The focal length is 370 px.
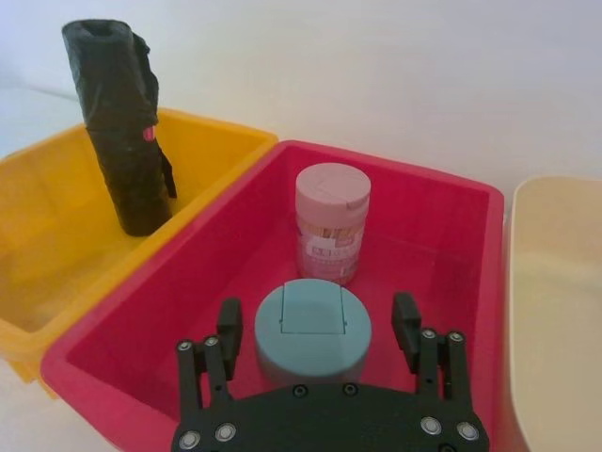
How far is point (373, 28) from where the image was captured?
33.2cm

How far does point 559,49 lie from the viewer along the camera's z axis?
0.281 meters

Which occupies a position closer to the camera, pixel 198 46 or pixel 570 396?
pixel 570 396

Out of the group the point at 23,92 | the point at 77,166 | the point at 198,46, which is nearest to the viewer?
the point at 77,166

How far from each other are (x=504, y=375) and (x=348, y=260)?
0.429 feet

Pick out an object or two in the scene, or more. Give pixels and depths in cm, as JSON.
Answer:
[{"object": "pink jar", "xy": [331, 221], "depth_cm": 23.7}, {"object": "blue-lidded jar", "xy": [312, 330], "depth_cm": 15.3}]

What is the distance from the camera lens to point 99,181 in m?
0.357

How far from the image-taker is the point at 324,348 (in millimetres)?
147

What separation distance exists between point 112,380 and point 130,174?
0.516 ft

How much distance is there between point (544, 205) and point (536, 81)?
0.104 metres

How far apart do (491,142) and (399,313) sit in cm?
25.3

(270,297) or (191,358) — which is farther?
(270,297)

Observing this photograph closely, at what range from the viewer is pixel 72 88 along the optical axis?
55.5 cm

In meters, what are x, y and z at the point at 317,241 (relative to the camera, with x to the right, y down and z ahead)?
(0.010, 0.010, 0.249)

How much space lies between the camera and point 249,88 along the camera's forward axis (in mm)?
430

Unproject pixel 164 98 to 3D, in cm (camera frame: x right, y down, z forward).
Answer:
(-18.6, -17.2, 49.4)

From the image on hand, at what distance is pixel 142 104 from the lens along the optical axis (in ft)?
0.849

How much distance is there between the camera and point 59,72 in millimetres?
550
